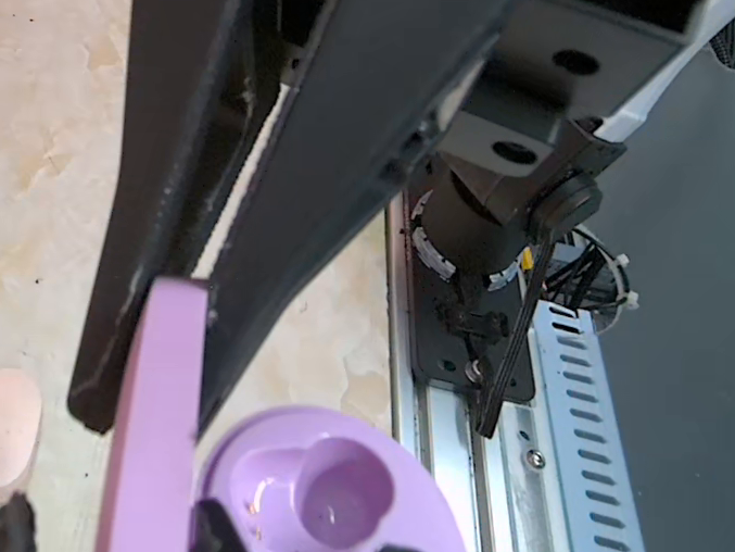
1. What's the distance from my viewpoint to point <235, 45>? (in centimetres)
Point <235, 45> appears at a camera distance of 11 centimetres.
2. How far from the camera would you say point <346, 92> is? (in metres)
Point <346, 92> sits 0.10 metres from the camera.
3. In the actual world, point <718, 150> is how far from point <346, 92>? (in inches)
The 3D distance between point <718, 150> and point <346, 92> comes to 26 inches.
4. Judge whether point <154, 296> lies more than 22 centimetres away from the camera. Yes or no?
No
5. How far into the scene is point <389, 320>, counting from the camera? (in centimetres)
The distance from the camera to point <389, 320> is 51 centimetres.
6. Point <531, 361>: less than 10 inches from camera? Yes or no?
No
